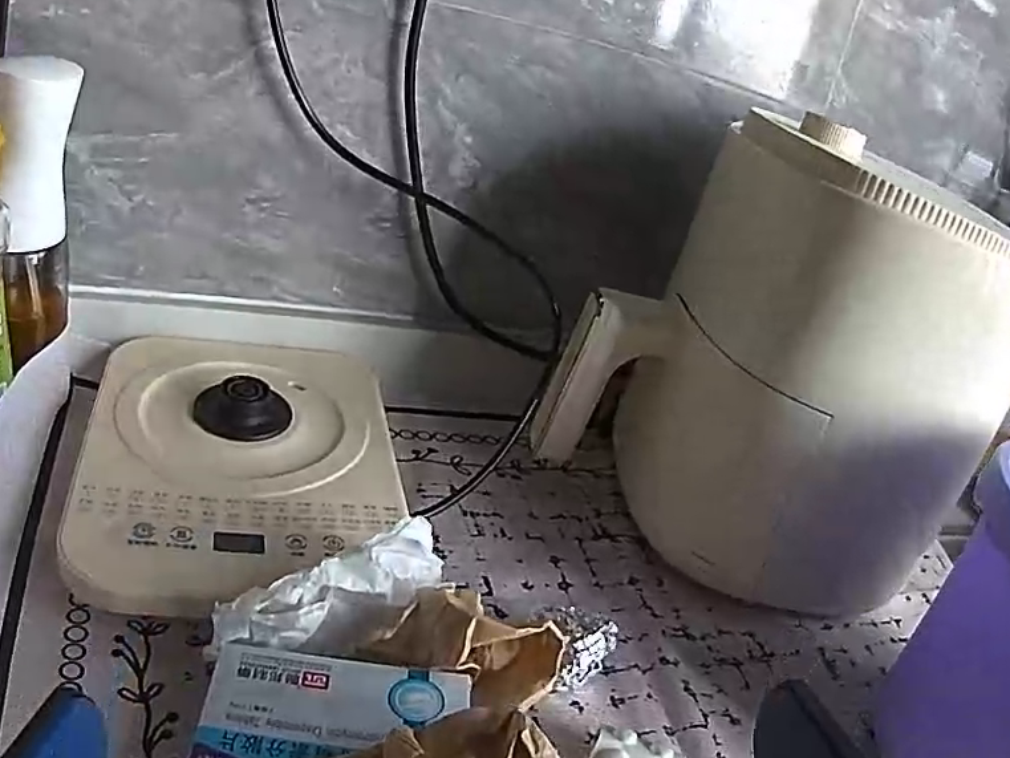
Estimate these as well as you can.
Along its longest axis, how long is the white tissue seen at 320,611 (meters)? Tell me briefly. -> Lengthwise, the white tissue seen at 320,611 comes in at around 0.088m.
